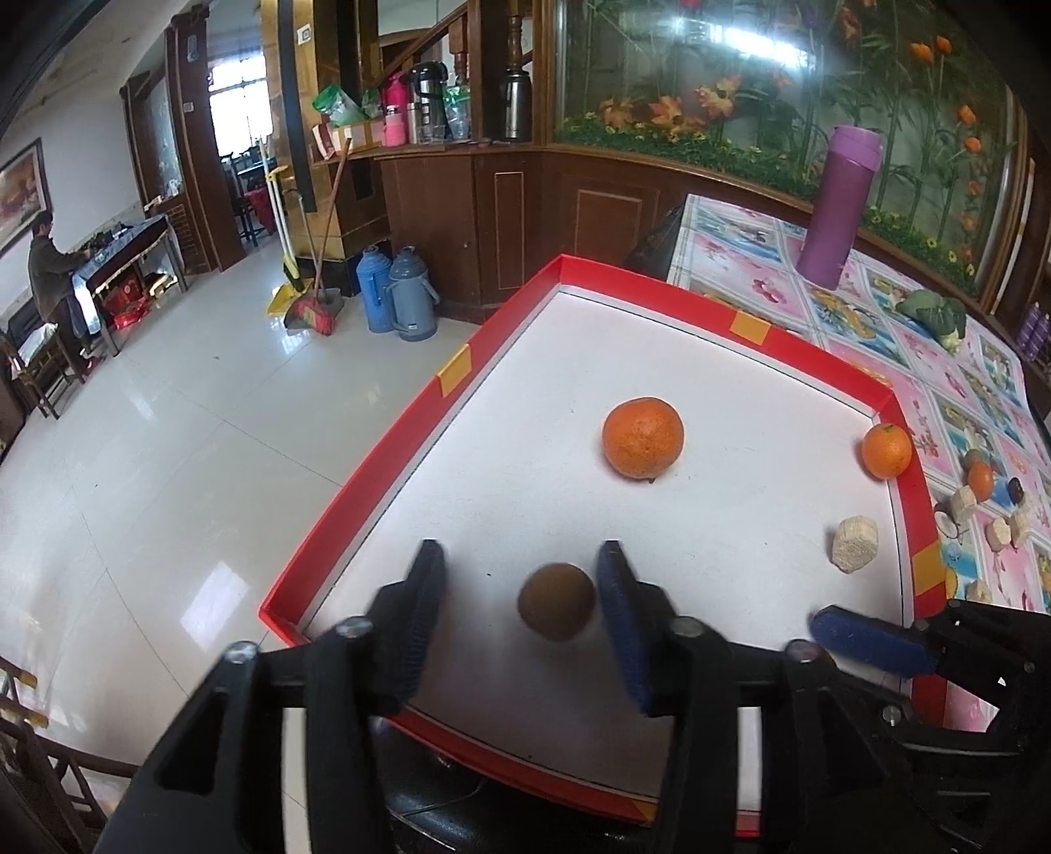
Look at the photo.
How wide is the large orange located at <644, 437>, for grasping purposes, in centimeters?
about 3.5 cm
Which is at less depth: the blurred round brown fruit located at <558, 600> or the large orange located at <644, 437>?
the blurred round brown fruit
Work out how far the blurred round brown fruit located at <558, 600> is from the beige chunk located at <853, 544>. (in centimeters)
about 13.6 cm
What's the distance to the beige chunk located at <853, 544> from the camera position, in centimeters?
about 13.0 cm
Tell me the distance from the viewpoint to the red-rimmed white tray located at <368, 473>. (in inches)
about 5.4 in
